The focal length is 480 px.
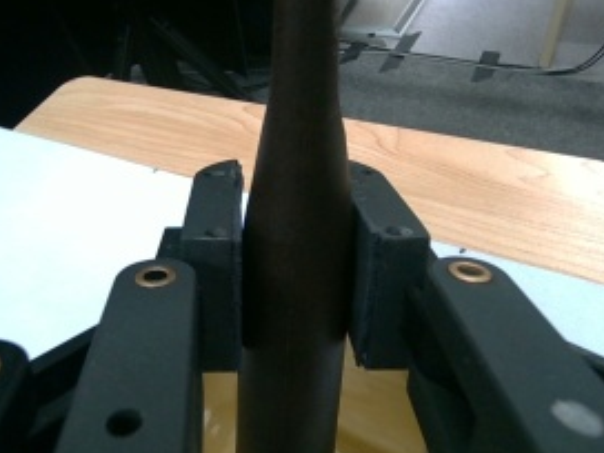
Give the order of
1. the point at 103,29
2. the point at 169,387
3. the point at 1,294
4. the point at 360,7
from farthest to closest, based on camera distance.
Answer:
the point at 360,7 → the point at 103,29 → the point at 1,294 → the point at 169,387

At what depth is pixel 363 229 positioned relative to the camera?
0.085m

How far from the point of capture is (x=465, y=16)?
1.637 metres

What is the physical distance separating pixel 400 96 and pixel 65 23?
916 millimetres

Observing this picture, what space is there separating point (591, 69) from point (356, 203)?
61.54 inches

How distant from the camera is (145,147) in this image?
36.8cm

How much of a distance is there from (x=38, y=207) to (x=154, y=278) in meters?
0.288

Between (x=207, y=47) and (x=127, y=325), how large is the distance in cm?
137.5

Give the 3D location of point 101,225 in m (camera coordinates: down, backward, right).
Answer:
(-0.001, -0.298, -0.129)

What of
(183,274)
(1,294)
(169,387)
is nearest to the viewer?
(169,387)

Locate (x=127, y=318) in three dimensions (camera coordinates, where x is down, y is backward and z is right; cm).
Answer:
(1.3, -6.4, -2.4)

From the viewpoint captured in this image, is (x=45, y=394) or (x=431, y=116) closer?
(x=45, y=394)

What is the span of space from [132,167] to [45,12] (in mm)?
896

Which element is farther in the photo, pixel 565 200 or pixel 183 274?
pixel 565 200

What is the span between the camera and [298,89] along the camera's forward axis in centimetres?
8.1

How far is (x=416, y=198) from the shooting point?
30.5 cm

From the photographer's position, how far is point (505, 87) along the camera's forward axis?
138.7 cm

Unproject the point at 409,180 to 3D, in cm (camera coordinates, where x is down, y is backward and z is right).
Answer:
(-2.9, -31.4, 6.7)

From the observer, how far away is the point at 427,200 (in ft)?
0.991

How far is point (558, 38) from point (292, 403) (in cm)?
157.4

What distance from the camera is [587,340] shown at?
0.217 meters

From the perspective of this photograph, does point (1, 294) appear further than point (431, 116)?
No

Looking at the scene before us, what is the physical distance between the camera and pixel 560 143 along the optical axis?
1.230 metres
